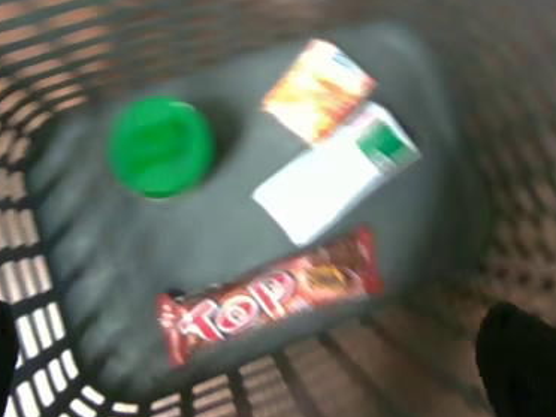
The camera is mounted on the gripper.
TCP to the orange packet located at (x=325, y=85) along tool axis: 30.3 centimetres
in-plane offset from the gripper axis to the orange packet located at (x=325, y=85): right 6.4 centimetres, down 4.9 centimetres
